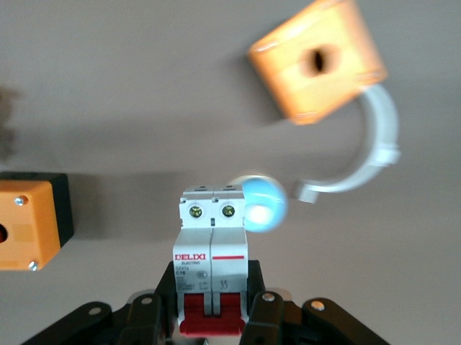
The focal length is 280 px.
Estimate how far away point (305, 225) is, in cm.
32.4
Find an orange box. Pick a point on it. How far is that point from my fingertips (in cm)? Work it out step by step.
Where the fingertips would meet: pixel (213, 274), depth ≈ 16.4 cm
Orange box: pixel (315, 62), depth ≈ 21.6 cm
Forward = object depth − fingertip depth = 21.6 − 16.4 = 5.2 cm
Right of the fingertips ≈ 7.6 cm
Down from the fingertips ≈ -14.6 cm
Distance = √(forward² + right² + down²) = √(5.2² + 7.6² + (-14.6)²) = 17.3 cm
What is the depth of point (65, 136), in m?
0.28
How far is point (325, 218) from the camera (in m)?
0.32
